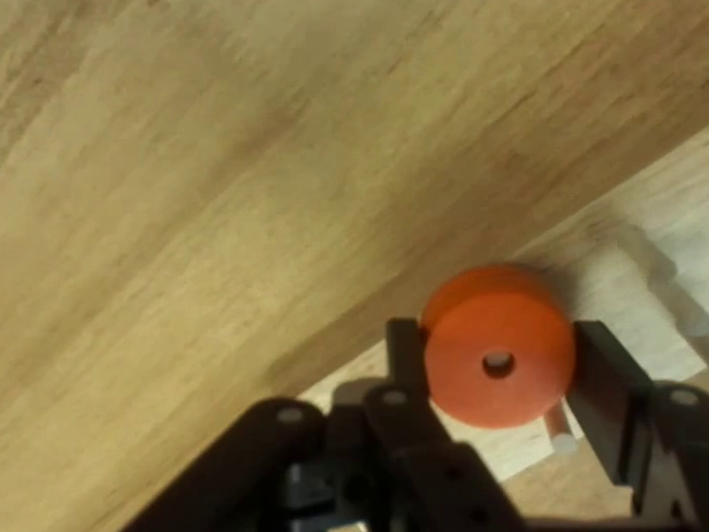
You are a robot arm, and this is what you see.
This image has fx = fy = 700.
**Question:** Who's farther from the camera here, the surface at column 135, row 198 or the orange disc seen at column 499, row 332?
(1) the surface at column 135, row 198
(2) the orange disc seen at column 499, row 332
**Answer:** 1

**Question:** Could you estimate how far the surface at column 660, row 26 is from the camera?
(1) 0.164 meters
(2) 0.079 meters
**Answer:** 1

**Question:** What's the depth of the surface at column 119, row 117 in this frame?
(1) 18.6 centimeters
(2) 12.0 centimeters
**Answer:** 1

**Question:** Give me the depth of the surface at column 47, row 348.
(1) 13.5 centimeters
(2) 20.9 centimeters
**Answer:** 2

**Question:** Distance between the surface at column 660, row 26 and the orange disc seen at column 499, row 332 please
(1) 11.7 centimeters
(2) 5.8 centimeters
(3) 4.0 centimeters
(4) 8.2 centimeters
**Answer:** 4

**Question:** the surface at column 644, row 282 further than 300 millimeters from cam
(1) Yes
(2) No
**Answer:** 2

